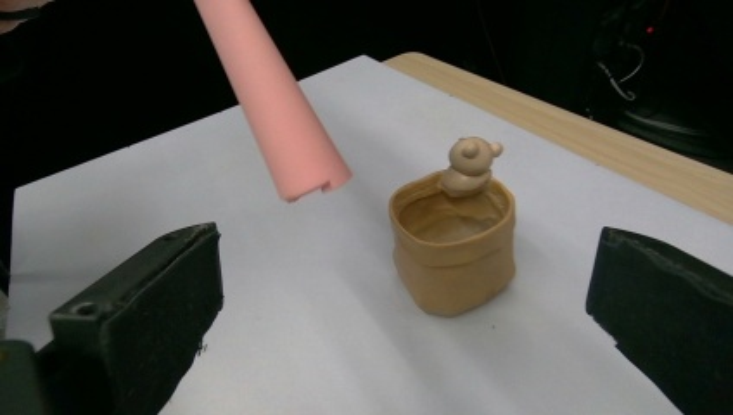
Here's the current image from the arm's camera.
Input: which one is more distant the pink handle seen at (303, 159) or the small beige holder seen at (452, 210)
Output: The small beige holder is deeper.
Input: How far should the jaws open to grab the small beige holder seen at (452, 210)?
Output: I'd put it at 7 centimeters.
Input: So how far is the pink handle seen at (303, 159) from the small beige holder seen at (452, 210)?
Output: roughly 16 centimeters
